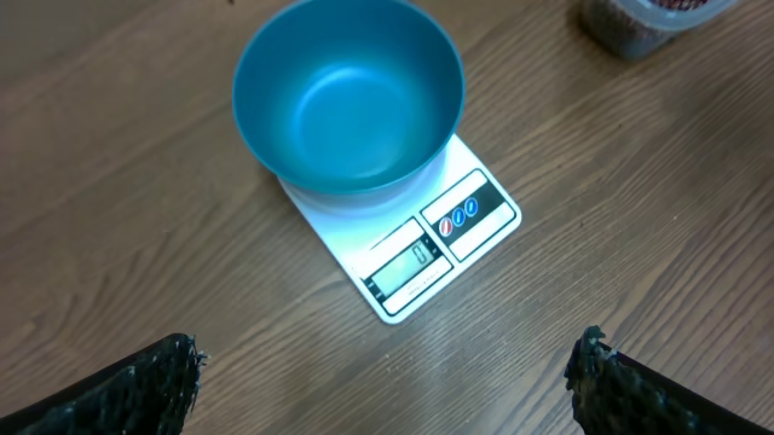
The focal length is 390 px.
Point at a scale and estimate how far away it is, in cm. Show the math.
Location: (406, 233)
Opposite edges: (334, 257), (472, 153)
Size in pixels = sqrt((472 - 334)^2 + (257 - 153)^2) = 173 px
Real size: about 15.1 cm
Depth = focal length * real size / size in pixels = 390 * 15.1 / 173 = 34.0 cm
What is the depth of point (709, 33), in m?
0.411
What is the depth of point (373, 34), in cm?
32.7
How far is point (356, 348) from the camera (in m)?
0.326
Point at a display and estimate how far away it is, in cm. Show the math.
Location: (413, 260)
Opposite edges: (379, 287), (426, 249)
Size in pixels = sqrt((426 - 379)^2 + (287 - 249)^2) = 60 px
Real size: about 5.0 cm
Depth = focal length * real size / size in pixels = 390 * 5.0 / 60 = 32.5 cm
